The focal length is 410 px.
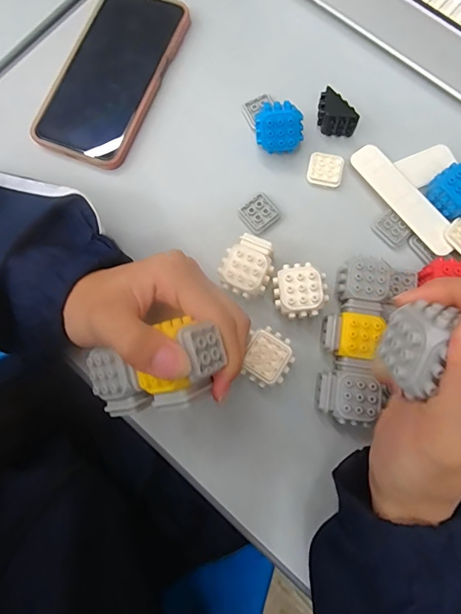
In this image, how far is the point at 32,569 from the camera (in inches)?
9.94

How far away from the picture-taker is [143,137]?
344 millimetres

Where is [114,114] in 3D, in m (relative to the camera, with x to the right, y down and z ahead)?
(-0.098, -0.168, 0.340)

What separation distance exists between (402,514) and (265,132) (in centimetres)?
25.7

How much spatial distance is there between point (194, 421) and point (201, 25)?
344mm

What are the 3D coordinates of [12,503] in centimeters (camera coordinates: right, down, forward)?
(-12.7, 11.2, 27.3)

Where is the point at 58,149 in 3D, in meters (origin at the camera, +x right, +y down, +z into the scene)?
(-0.143, -0.137, 0.342)

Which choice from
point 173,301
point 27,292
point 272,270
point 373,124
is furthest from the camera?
point 373,124

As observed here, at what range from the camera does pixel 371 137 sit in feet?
1.080

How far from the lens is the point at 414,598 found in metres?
0.198

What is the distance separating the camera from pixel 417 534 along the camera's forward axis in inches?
7.57

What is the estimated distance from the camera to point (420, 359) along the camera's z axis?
162mm

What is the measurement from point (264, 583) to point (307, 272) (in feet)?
1.019

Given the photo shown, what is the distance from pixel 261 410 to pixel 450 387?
7.47 inches

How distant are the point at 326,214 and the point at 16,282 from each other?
22.6 centimetres

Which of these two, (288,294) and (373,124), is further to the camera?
(373,124)

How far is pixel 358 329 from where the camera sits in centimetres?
27.9

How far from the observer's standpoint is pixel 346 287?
291mm

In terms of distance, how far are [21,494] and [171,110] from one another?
0.988 ft

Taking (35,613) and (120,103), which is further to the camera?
(120,103)

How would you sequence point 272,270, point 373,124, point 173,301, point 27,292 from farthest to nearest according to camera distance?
point 373,124 > point 272,270 > point 27,292 > point 173,301

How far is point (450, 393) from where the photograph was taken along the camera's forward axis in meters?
0.151

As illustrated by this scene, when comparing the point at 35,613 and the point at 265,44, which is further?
the point at 265,44
